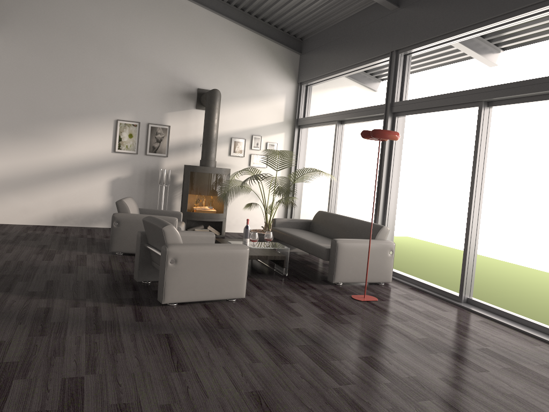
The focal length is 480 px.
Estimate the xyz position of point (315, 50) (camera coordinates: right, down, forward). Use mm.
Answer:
(768, -2562, 8896)

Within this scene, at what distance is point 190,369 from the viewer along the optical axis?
2.94 m

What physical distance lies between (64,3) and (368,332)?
7.27m

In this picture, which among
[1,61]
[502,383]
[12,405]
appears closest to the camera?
[12,405]

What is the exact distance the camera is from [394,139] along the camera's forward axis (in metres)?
4.91

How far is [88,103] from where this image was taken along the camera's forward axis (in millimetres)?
8198

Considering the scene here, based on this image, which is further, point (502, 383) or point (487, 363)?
point (487, 363)

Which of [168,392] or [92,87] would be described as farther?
[92,87]

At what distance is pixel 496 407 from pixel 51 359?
269cm

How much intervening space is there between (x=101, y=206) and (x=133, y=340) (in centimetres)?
550

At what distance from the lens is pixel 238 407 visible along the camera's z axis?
253 cm

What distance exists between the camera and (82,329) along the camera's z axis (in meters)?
3.45

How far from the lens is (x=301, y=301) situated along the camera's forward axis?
4.73 metres

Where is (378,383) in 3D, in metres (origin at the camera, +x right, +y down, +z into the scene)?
(0.65, 1.23, 2.99)

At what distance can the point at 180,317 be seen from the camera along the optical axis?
12.9ft

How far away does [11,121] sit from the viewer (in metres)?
7.79

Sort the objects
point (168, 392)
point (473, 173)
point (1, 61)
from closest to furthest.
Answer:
1. point (168, 392)
2. point (473, 173)
3. point (1, 61)

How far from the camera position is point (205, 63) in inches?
350

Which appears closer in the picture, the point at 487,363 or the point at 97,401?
the point at 97,401

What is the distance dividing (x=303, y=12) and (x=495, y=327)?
19.5 ft

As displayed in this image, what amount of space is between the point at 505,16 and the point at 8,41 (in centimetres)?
728

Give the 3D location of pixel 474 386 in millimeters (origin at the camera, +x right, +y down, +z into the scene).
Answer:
(1295, 1286, 3073)

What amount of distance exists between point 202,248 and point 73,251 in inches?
106
